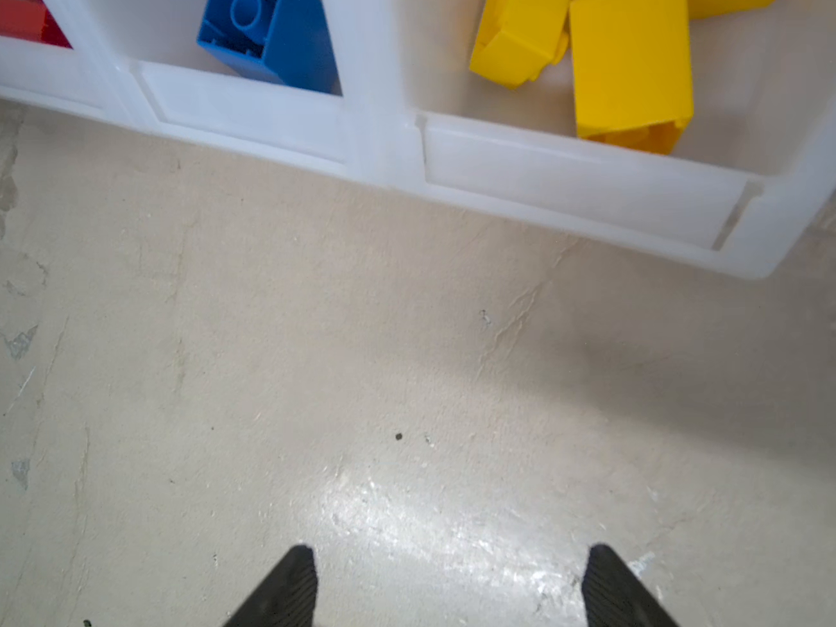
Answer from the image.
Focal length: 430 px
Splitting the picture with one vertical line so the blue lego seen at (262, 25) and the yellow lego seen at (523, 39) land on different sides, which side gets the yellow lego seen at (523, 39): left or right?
Right.
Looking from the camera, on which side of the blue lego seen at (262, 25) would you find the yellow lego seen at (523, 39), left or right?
Right.
